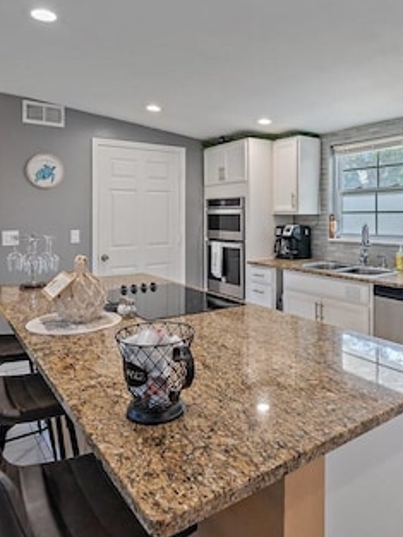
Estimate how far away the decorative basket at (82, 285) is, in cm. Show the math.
Opposite edges: (78, 255), (78, 324)
Actual span ≈ 28.9 cm
Span in the image = 324 - 255 = 69 px
Focal length ≈ 440 px
Distance from the camera = focal length · actual span / span in the image = 440 · 28.9 / 69 = 184.3 cm
